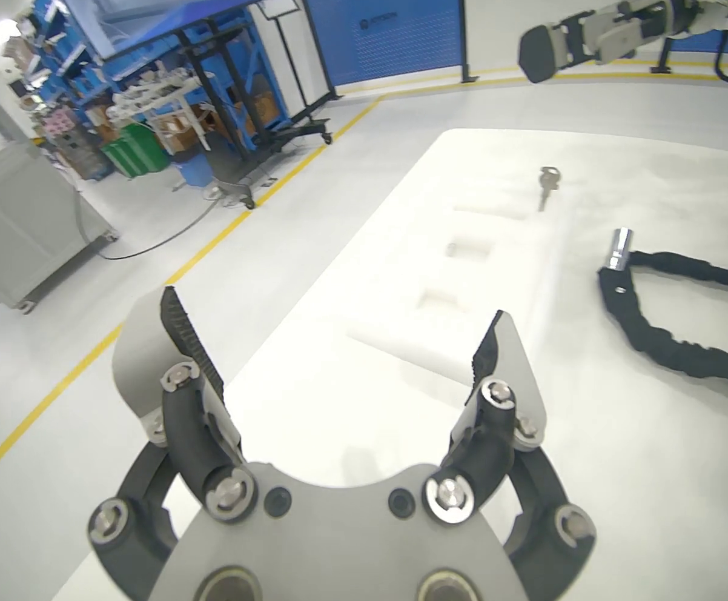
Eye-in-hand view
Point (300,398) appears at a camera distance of 32.2 cm.
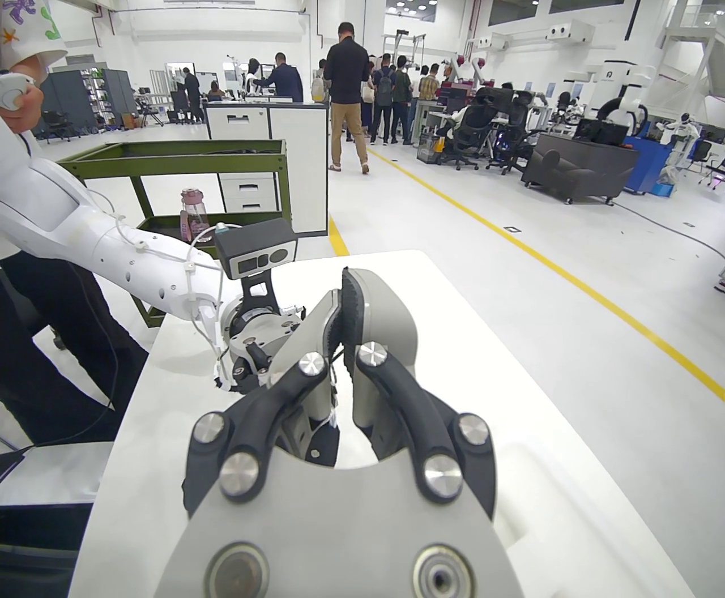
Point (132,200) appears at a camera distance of 265.2 cm.
